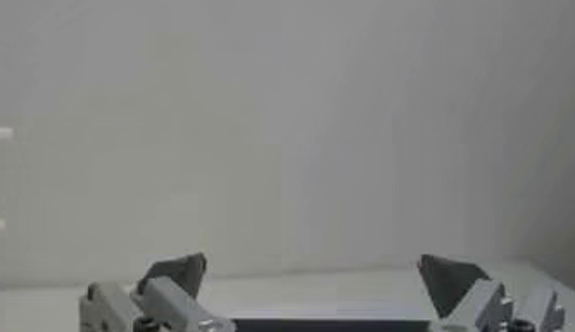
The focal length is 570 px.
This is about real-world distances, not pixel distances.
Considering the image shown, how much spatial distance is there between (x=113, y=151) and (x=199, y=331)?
54.2 cm

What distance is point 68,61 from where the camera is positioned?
0.641 m

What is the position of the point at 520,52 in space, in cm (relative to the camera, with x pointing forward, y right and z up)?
(66.5, 27.8, 13.5)

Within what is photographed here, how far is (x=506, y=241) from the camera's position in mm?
696

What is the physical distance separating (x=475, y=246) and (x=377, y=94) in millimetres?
222

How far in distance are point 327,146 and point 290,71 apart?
9.7 centimetres

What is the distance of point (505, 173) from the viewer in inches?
26.94

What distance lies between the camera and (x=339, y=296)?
602 mm

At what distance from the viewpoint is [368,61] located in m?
0.658

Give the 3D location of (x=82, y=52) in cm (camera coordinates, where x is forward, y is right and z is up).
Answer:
(64.0, -23.5, 13.0)

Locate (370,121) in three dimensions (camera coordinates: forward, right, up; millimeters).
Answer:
(668, 98, 53)

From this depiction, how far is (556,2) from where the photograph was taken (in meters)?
0.659

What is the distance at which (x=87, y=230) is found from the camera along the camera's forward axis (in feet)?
2.192

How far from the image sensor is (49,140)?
2.139ft

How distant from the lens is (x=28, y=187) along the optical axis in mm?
658

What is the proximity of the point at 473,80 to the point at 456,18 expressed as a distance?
76 millimetres

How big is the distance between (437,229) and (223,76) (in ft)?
1.032

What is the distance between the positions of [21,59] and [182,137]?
0.203m
